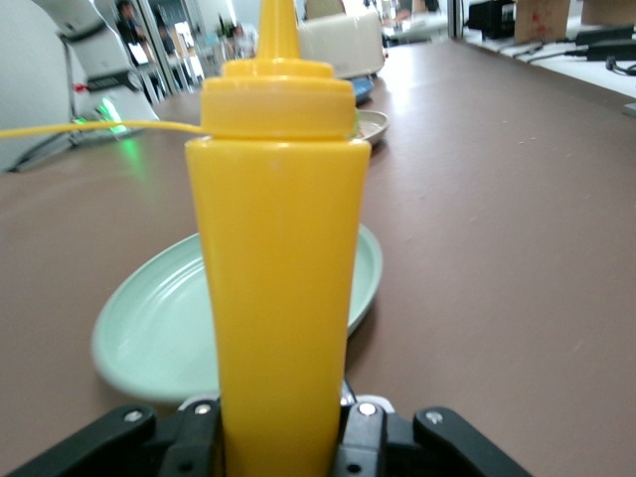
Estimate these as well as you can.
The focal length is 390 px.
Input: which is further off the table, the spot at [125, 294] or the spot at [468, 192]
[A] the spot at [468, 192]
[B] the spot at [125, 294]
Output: [B] the spot at [125, 294]
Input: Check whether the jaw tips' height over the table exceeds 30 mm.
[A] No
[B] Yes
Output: [B] Yes
